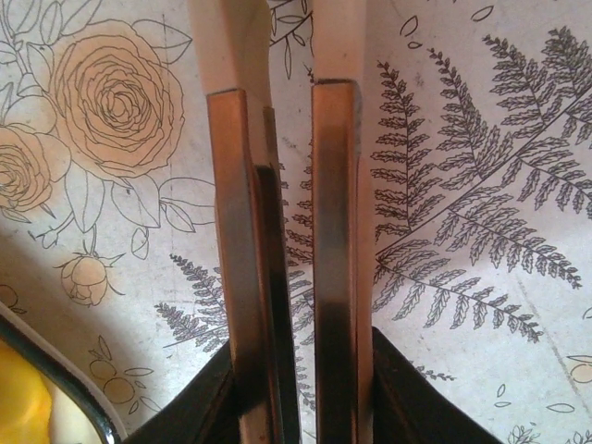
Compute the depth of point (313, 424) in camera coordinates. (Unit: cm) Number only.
12.5
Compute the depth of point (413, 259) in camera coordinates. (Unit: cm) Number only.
10.4
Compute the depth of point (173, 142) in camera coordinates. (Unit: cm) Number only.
10.1
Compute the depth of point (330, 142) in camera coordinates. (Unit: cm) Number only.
6.2
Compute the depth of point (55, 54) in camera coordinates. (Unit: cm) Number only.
9.7
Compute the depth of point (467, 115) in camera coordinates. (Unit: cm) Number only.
9.1
